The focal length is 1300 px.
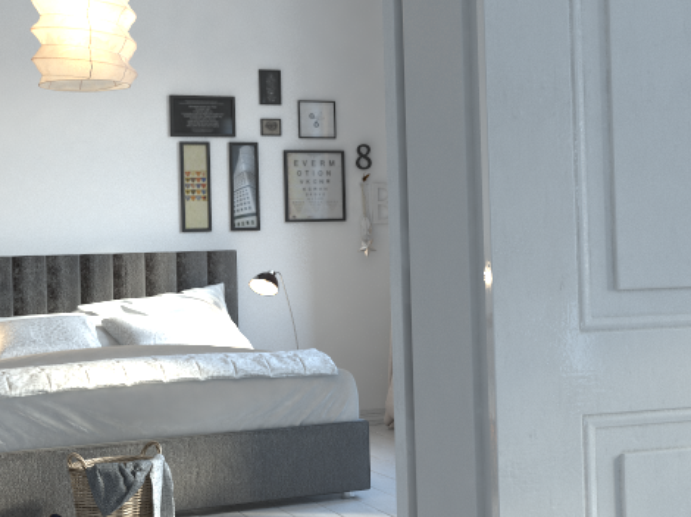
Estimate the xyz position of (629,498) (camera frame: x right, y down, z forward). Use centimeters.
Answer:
(39, 33, 178)

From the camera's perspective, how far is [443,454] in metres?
1.92

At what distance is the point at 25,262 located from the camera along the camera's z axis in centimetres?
693

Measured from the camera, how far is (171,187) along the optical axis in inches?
289

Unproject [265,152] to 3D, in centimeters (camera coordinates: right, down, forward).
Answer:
(-45, -61, 753)

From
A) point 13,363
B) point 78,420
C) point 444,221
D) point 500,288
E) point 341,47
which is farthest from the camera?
point 341,47

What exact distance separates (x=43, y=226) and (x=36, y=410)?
234 cm

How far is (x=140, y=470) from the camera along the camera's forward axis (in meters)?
4.58

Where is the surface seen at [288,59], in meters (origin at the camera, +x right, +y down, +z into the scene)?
(-0.32, -1.15, 7.58)

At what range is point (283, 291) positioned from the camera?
298 inches

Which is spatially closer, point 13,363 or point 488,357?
point 488,357

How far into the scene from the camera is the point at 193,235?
7.39 m

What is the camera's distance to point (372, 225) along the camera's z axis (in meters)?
7.75

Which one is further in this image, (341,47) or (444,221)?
(341,47)

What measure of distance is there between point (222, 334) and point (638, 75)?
5.30 meters

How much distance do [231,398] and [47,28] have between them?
5.39ft

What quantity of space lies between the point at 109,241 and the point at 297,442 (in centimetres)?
238

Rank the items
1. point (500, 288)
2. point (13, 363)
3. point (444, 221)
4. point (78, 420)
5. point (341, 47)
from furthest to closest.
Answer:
1. point (341, 47)
2. point (13, 363)
3. point (78, 420)
4. point (444, 221)
5. point (500, 288)

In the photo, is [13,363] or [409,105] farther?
[13,363]

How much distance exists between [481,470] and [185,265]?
549 cm

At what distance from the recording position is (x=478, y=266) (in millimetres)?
1818

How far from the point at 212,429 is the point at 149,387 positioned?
0.98 ft

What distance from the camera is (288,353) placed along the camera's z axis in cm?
550
